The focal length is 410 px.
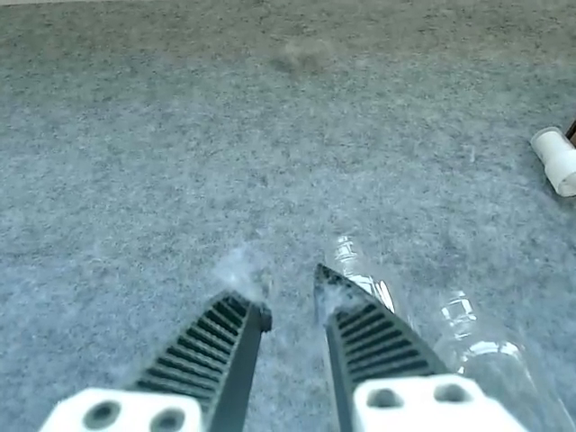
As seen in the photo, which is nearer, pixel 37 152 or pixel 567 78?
pixel 37 152

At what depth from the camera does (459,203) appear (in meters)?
0.24

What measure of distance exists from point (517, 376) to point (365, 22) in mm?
314

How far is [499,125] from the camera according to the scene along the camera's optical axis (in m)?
0.28

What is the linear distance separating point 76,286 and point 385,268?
0.533ft

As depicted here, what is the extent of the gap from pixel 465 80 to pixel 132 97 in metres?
0.26

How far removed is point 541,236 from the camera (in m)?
0.23

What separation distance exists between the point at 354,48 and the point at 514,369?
27.1cm

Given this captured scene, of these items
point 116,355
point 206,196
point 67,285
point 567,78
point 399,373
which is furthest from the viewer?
point 567,78

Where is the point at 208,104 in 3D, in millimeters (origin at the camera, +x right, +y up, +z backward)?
(-59, 82, -304)

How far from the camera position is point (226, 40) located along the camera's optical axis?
35.7 cm

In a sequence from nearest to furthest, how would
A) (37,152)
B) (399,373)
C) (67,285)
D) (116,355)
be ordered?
(399,373) < (116,355) < (67,285) < (37,152)

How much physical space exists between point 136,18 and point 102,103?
0.419ft

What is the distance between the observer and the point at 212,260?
0.22 metres

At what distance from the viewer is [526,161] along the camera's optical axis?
25.9 centimetres

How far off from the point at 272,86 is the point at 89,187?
0.15 meters

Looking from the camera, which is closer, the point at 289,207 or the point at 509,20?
the point at 289,207

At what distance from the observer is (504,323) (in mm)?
195

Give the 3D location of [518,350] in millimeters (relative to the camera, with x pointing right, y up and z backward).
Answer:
(105, -62, -186)

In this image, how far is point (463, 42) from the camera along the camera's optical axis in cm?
34.6

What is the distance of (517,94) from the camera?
302 mm

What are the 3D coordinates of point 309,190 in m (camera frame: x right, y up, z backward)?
(0.013, 0.015, -0.250)

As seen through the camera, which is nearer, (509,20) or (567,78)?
(567,78)
